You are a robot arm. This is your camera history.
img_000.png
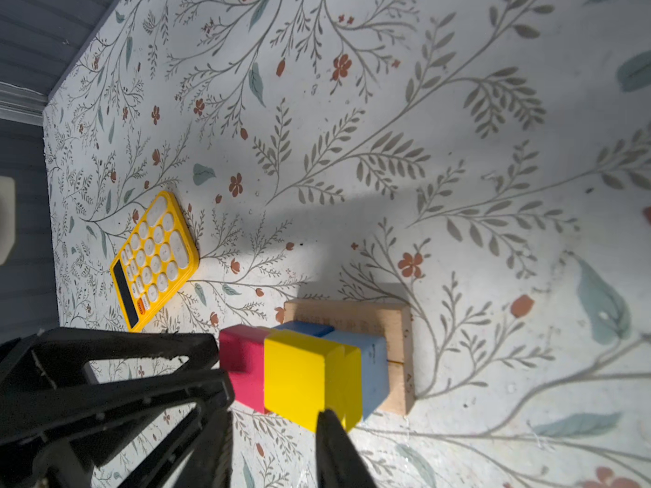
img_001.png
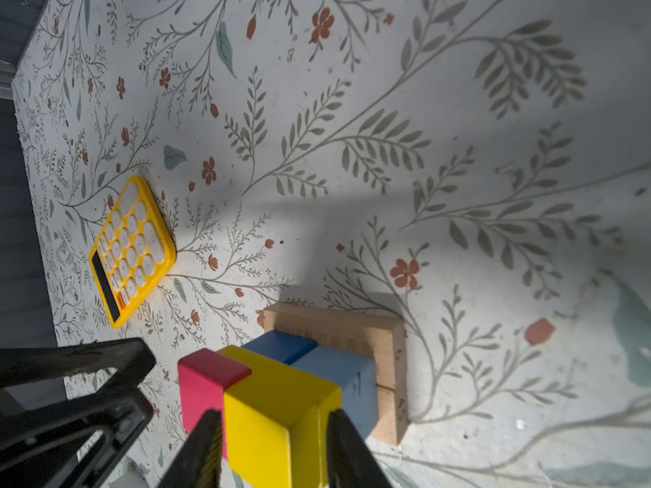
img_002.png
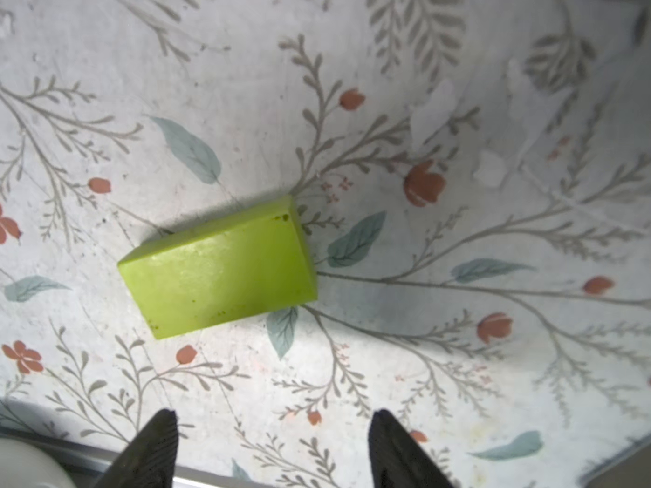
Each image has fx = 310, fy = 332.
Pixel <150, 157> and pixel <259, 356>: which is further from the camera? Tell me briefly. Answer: My answer is pixel <259, 356>.
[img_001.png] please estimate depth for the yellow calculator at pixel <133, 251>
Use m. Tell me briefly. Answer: The depth is 0.26 meters.
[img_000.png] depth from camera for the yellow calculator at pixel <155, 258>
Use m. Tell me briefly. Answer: About 0.28 meters.
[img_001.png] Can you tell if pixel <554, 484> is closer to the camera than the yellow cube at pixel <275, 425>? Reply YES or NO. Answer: NO
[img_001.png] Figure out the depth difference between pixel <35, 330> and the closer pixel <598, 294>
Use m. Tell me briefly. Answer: Estimated 0.41 meters.
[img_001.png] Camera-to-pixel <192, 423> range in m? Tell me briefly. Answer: I'd estimate 0.12 meters.
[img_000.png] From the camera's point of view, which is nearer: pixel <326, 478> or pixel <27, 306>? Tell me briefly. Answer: Pixel <326, 478> is nearer.
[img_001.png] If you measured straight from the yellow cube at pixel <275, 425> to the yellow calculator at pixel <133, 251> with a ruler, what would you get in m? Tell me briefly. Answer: I get 0.23 meters.
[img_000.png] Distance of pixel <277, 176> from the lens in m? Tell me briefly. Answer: Maybe 0.22 meters.
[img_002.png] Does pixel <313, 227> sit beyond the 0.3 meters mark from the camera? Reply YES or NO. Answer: NO
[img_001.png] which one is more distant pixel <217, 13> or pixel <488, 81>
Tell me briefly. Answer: It's pixel <217, 13>.
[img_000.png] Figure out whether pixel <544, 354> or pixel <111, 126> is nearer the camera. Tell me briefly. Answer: Pixel <544, 354> is closest.
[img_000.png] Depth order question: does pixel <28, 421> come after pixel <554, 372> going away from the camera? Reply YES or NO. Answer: NO
